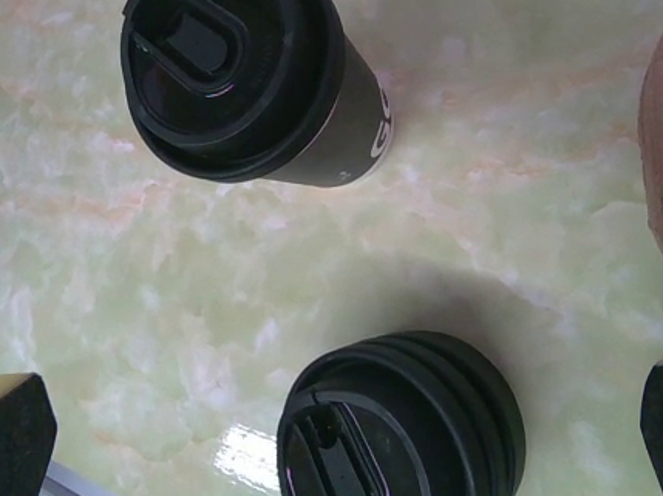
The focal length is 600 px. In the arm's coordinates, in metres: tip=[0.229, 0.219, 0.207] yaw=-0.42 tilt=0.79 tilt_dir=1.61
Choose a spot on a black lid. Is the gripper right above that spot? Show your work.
Black lid: at (394, 441)
Where the gripper would land: (528, 343)
Error right in the picture ≈ -0.036 m
Error up in the picture ≈ -0.029 m
Picture right, in the arm's axes = (cos(yaw), sin(yaw)) = (cos(-0.42), sin(-0.42)) = (0.913, -0.408)
Picture up, in the arm's axes = (-sin(yaw), cos(yaw)) = (0.408, 0.913)
Move = error right × picture right + error up × picture up = -0.036 × (0.913, -0.408) + (-0.029) × (0.408, 0.913) = (-0.045, -0.012) m
Target = tip + move = (0.229, 0.219) + (-0.045, -0.012) = (0.184, 0.207) m
Length of the move = √((-0.045)² + (-0.012)²) = 0.047 m
Lined up (within 0.02 m)? 0.047 ≥ 0.02, so no
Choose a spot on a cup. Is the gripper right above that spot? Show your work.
Cup: at (249, 85)
Where the gripper would land: (528, 343)
Error right in the picture ≈ -0.064 m
Error up in the picture ≈ 0.087 m
Picture right, in the arm's axes = (cos(yaw), sin(yaw)) = (cos(-0.42), sin(-0.42)) = (0.913, -0.408)
Picture up, in the arm's axes = (-sin(yaw), cos(yaw)) = (0.408, 0.913)
Move = error right × picture right + error up × picture up = -0.064 × (0.913, -0.408) + 0.087 × (0.408, 0.913) = (-0.023, 0.106) m
Target = tip + move = (0.229, 0.219) + (-0.023, 0.106) = (0.206, 0.325) m
Length of the move = √((-0.023)² + 0.106²) = 0.108 m
Lined up (within 0.02 m)? 0.108 ≥ 0.02, so no
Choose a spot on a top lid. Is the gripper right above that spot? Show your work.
Top lid: at (223, 54)
Where the gripper would land: (528, 343)
Error right in the picture ≈ -0.073 m
Error up in the picture ≈ 0.099 m
Picture right, in the arm's axes = (cos(yaw), sin(yaw)) = (cos(-0.42), sin(-0.42)) = (0.913, -0.408)
Picture up, in the arm's axes = (-sin(yaw), cos(yaw)) = (0.408, 0.913)
Move = error right × picture right + error up × picture up = -0.073 × (0.913, -0.408) + 0.099 × (0.408, 0.913) = (-0.026, 0.120) m
Target = tip + move = (0.229, 0.219) + (-0.026, 0.120) = (0.203, 0.339) m
Length of the move = √((-0.026)² + 0.120²) = 0.123 m
Lined up (within 0.02 m)? 0.123 ≥ 0.02, so no
